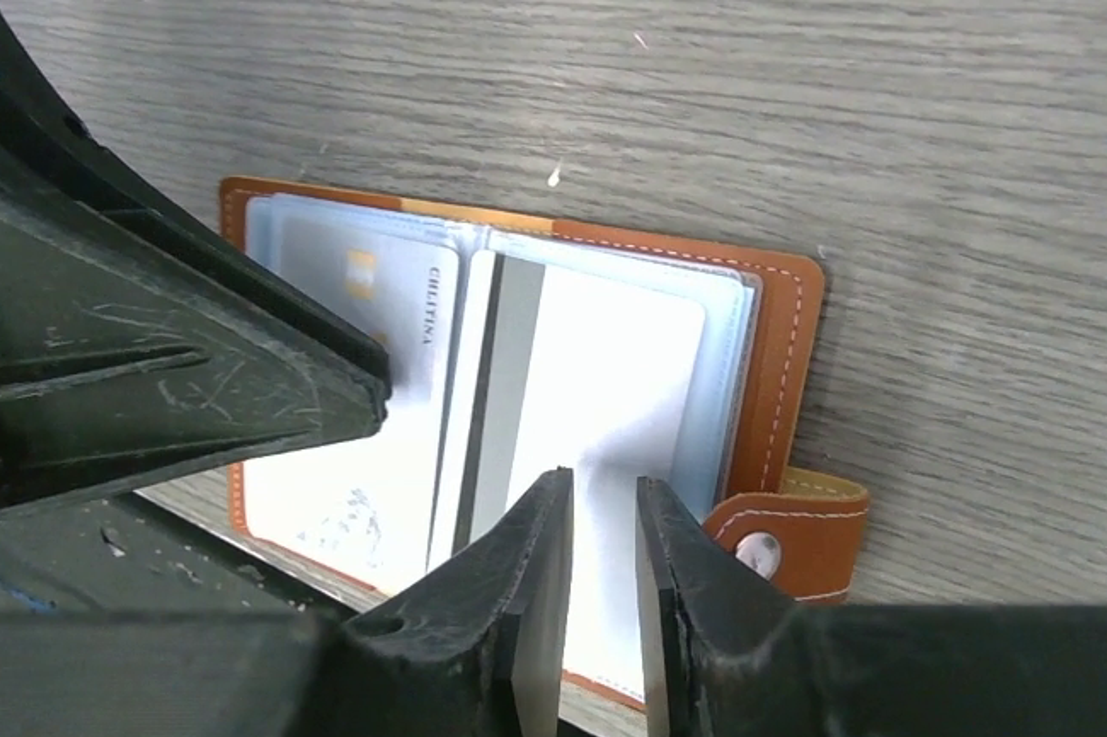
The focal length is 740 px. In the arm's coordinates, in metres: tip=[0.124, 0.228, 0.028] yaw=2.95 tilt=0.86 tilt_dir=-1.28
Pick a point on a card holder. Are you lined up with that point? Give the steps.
Card holder: at (796, 509)
Where the gripper would land, going straight down: (618, 485)
Error right in the image ≈ 0.039 m
Error up in the image ≈ 0.000 m
Image right, in the arm's axes = (cos(yaw), sin(yaw)) = (cos(2.95), sin(2.95)) = (-0.982, 0.190)
Image up, in the arm's axes = (-sin(yaw), cos(yaw)) = (-0.190, -0.982)
Move = error right × image right + error up × image up = 0.039 × (-0.982, 0.190) + 0.000 × (-0.190, -0.982) = (-0.038, 0.007) m
Goal = tip + move = (0.124, 0.228) + (-0.038, 0.007) = (0.086, 0.235) m
Length of the move = √((-0.038)² + 0.007²) = 0.039 m
Lined up (within 0.02 m)? 0.039 ≥ 0.02, so no
